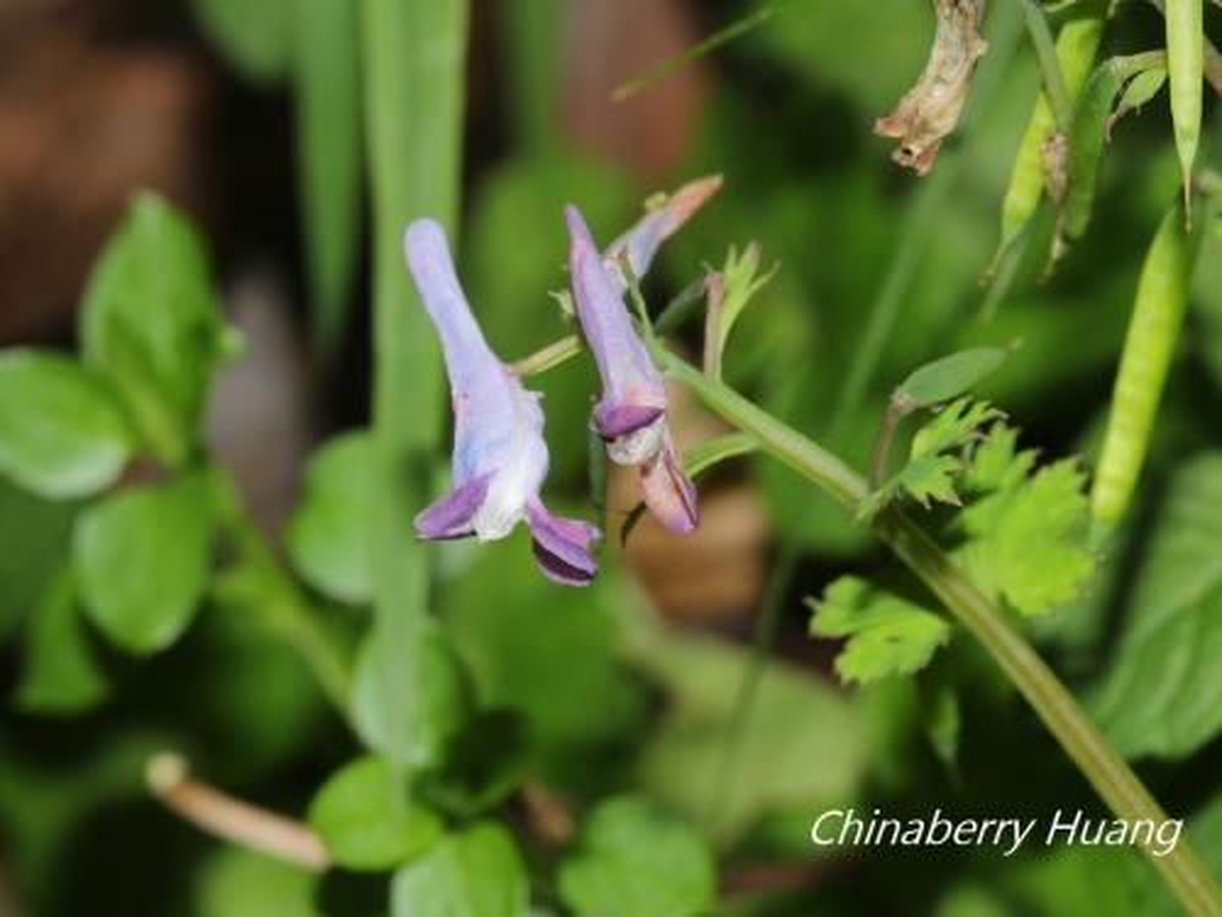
Operator: From this photo, how wide is the green leaf at [155, 326]? Answer in cm. Number only.
Robot: 0.9
Operator: How much is the width of the small green leaflet at [1027, 526]? Answer in cm. Number only.
Robot: 1.0
Operator: For a two-finger grasp, how wide is the purple flower at [492, 431]? Answer in cm. Number only.
Robot: 0.8
Operator: Edge to edge, how wide is the brown twig at [233, 815]? Answer in cm. Number only.
Robot: 0.3
Operator: length the green seed pod at [1142, 368] please
Answer in cm. Number only.
Robot: 1.7
